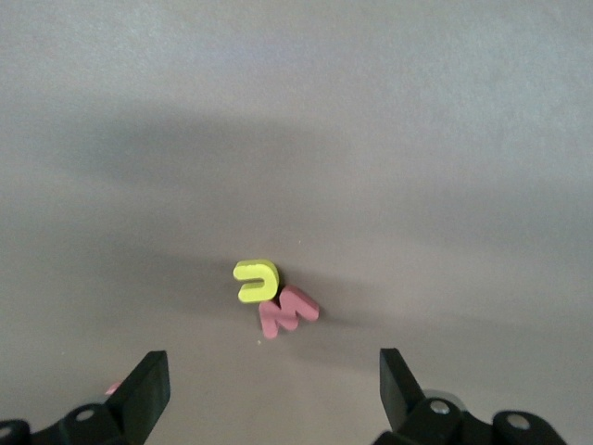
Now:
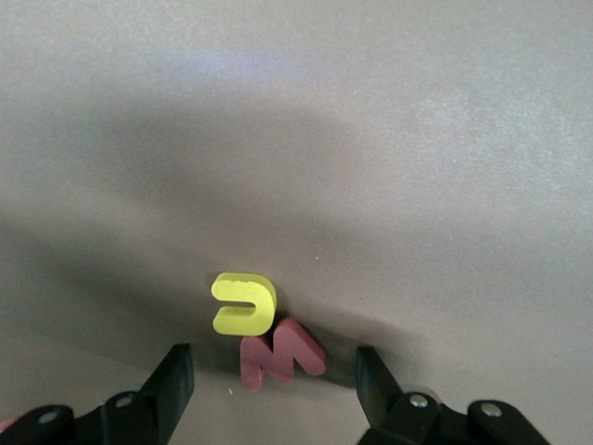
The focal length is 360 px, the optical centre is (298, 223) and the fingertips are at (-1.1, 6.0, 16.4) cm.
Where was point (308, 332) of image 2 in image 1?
[303, 292]
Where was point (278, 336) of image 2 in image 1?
[283, 298]
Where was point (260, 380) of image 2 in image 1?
[276, 329]
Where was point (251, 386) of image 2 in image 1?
[271, 334]
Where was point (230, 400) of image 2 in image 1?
[259, 345]
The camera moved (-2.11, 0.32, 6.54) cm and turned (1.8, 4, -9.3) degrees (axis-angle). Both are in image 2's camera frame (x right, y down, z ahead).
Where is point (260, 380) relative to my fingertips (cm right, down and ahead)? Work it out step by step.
Same point in image 1: (276, 329)
Lens distortion: small
Corrected for the turn = (276, 329) rotated by (-1.8, -4, 9.3) degrees = (232, 335)
Parallax in y = 335 − 380 = -45 px
Pixels from centre = 335 − 223 = 112 px
Depth = (focal length × move down − pixels from centre × move ahead) / parallax = (360 × 0.32 − 112 × 6.54) / (-45) = (115.2 − 732.48) / (-45) = -617.28 / (-45) = 13.7 cm
Right of the camera = (x − centre x) × depth / focal length = (260 − 298) × 13.7 / 360 = -1.4 cm
Down from the camera = (y − centre y) × depth / focal length = (380 − 223) × 13.7 / 360 = 6.0 cm
Offset = (right, down, depth) − fingertips = (-1.4, 6.0, 13.7) − (-1.1, 6.0, 16.4) = (-0.3, 0.0, -2.7) cm
Is that point where the fingertips would close? maybe
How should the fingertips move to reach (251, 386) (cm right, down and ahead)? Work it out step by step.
Same point in image 1: (271, 334)
Lens distortion: small
Corrected for the turn = (271, 334) rotated by (-1.8, -4, 9.3) degrees = (226, 340)
Parallax in y = 340 − 386 = -46 px
Pixels from centre = 340 − 223 = 117 px
Depth = (focal length × move down − pixels from centre × move ahead) / parallax = (360 × 0.32 − 117 × 6.54) / (-46) = (115.2 − 765.18) / (-46) = -649.98 / (-46) = 14.1 cm
Right of the camera = (x − centre x) × depth / focal length = (251 − 298) × 14.1 / 360 = -1.8 cm
Down from the camera = (y − centre y) × depth / focal length = (386 − 223) × 14.1 / 360 = 6.4 cm
Offset = (right, down, depth) − fingertips = (-1.8, 6.4, 14.1) − (-1.1, 6.0, 16.4) = (-0.7, 0.4, -2.3) cm
Is that point where the fingertips would close? yes
